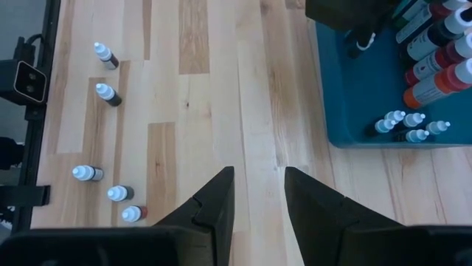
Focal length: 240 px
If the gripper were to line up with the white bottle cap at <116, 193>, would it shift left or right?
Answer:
Left
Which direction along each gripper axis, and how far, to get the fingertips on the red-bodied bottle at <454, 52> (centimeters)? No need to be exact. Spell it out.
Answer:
Right twenty-six centimetres / up five centimetres / forward twenty-two centimetres
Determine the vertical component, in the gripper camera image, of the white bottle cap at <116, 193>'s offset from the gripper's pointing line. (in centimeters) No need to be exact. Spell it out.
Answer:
Down ten centimetres
